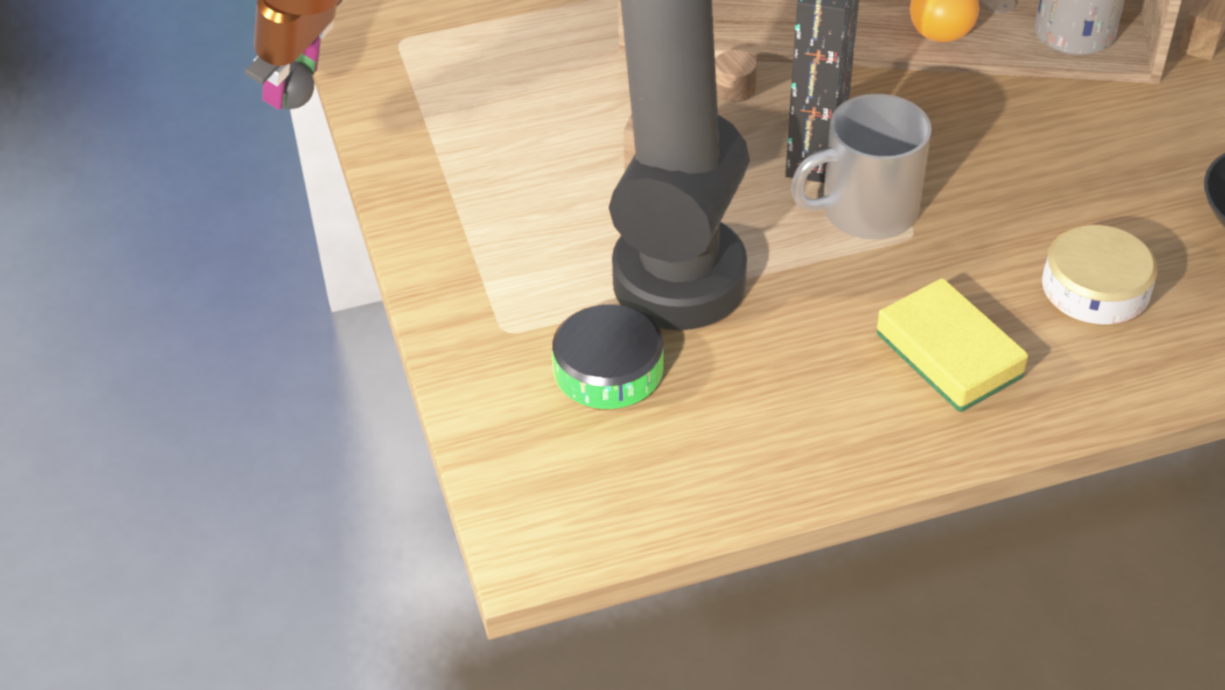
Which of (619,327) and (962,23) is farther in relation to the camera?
(962,23)

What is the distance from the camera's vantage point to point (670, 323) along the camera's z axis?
1.375m

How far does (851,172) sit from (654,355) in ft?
0.766

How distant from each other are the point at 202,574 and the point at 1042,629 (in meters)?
0.949

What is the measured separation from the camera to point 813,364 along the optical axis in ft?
4.456

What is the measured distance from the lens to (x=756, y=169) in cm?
151.3

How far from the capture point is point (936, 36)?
5.218ft

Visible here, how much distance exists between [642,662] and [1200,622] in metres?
0.618

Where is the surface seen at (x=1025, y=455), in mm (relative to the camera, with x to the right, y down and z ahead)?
(305, 82, 1292)

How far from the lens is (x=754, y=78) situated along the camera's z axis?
5.144 feet

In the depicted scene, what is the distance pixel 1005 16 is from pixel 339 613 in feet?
3.173

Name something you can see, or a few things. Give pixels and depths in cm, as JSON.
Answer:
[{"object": "sponge", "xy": [951, 345], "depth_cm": 133.2}]

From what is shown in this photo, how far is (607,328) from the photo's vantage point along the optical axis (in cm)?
134.1

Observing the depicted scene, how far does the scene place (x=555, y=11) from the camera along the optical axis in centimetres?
167.2

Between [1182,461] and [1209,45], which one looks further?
[1182,461]

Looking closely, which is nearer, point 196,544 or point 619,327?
point 619,327

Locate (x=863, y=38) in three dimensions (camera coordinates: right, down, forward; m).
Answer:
(0.232, -0.283, 1.619)

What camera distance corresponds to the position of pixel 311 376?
221.1 cm
